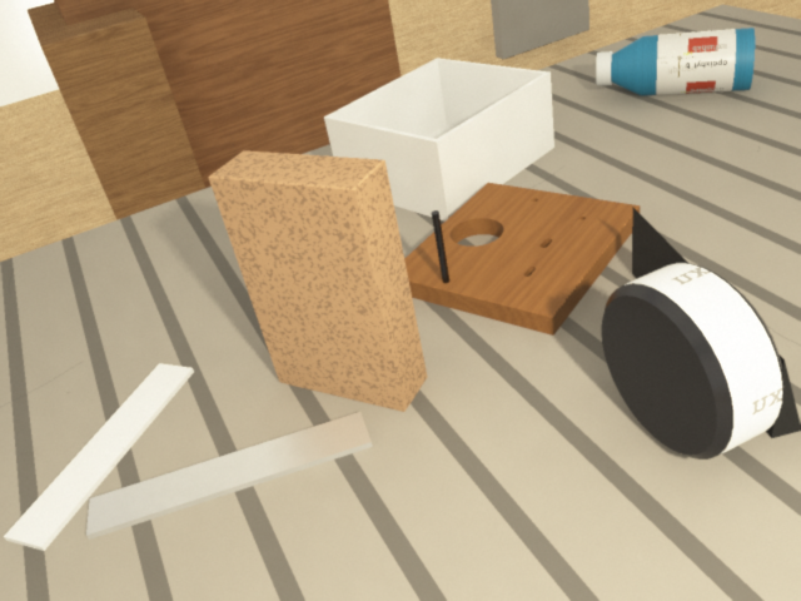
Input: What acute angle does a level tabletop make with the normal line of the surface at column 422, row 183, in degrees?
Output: 0 deg.
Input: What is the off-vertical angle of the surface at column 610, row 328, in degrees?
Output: 0 deg.
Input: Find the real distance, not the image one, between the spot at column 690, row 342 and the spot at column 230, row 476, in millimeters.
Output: 232mm.
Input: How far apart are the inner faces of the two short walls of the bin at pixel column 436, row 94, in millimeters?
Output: 133mm.
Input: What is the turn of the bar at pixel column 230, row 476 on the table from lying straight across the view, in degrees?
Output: 16 deg.
